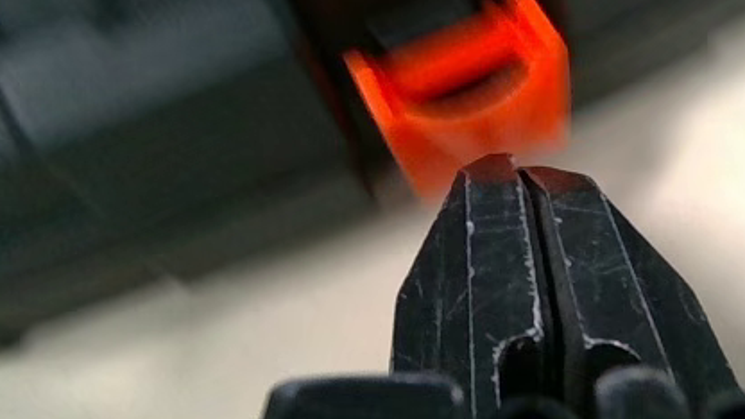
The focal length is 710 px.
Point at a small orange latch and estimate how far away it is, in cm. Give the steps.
Position in the image: (480, 88)
Edge pixels: (381, 130), (565, 49)
Apparent size = sqrt((565 - 381)**2 + (130 - 49)**2) = 201 px
Actual size ~ 3.0 cm
Distance = focal length * actual size / apparent size = 710 * 3.0 / 201 = 10.6 cm
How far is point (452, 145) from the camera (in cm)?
11.0
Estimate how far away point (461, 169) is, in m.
0.118
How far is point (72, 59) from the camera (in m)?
0.093
